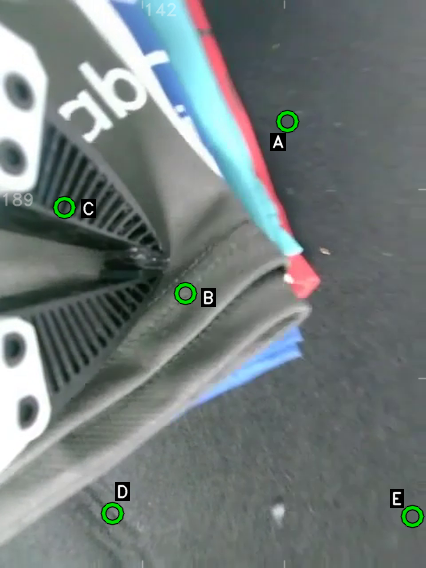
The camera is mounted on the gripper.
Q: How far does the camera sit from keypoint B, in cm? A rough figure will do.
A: Approximately 13 cm.
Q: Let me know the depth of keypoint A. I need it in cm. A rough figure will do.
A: 20 cm from the camera.
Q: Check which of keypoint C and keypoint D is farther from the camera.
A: The farther one is keypoint D.
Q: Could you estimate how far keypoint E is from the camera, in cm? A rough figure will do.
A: Somewhere near 21 cm.
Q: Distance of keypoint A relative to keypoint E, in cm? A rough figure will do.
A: Approximately 21 cm.
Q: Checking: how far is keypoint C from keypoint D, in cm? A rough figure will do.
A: 16 cm
